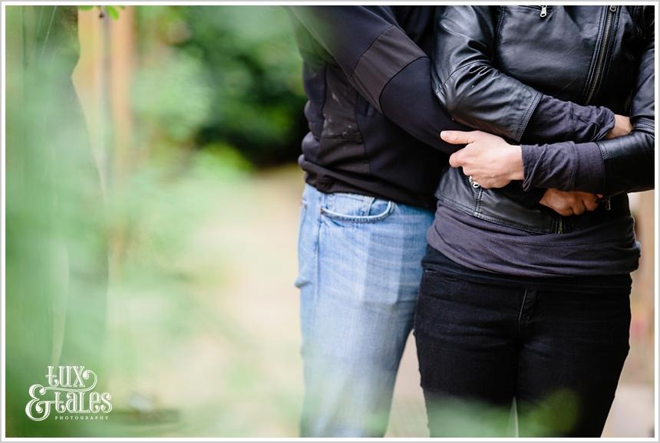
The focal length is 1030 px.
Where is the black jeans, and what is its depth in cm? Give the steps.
Position in the image: (519, 350)
Edges: (417, 344), (625, 356)
Size in pixels = √((625 − 417)² + (356 − 344)²) = 208 px
True size ≈ 36.5 cm
Distance = focal length × true size ÷ size in pixels = 1030 × 36.5 ÷ 208 = 180.7 cm
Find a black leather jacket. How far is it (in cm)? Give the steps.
Position in the image: (556, 67)
Edges: (435, 44), (653, 138)
Size in pixels = √((653 − 435)² + (138 − 44)²) = 237 px
True size ≈ 40.4 cm
Distance = focal length × true size ÷ size in pixels = 1030 × 40.4 ÷ 237 = 175.6 cm
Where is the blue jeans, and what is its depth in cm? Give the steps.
Position in the image: (355, 307)
Edges: (344, 436), (364, 197)
Size in pixels = √((364 − 344)² + (436 − 197)²) = 240 px
True size ≈ 46.3 cm
Distance = focal length × true size ÷ size in pixels = 1030 × 46.3 ÷ 240 = 198.7 cm
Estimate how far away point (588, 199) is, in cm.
177.0
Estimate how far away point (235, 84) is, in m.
1.483
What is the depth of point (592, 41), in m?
1.746
